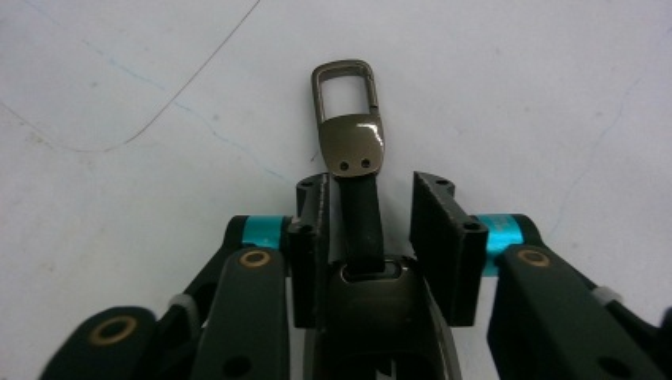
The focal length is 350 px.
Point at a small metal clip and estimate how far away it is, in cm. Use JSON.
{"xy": [351, 132], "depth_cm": 10.9}
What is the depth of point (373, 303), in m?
0.078
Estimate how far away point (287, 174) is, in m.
0.115
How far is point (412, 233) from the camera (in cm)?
9.1
